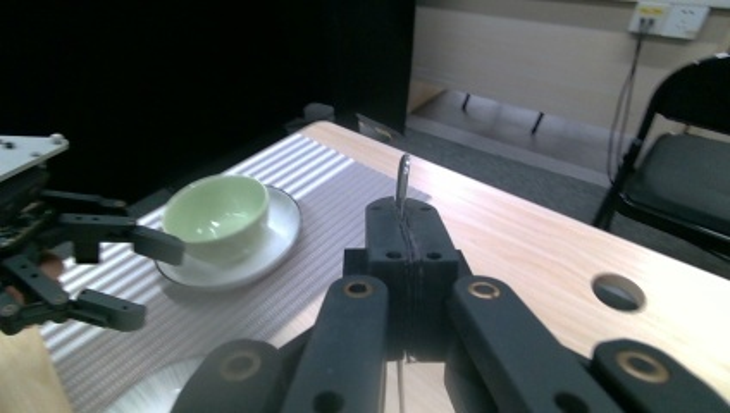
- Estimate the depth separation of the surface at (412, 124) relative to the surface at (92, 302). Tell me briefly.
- Just about 1.800 m.
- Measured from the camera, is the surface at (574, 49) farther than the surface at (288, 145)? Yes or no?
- yes
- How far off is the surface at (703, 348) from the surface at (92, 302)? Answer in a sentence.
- It's about 0.495 m.
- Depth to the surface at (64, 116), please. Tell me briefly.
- Looks like 1.102 m.
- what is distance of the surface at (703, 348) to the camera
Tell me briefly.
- Looks like 0.341 m.
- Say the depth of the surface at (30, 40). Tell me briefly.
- Around 0.976 m.
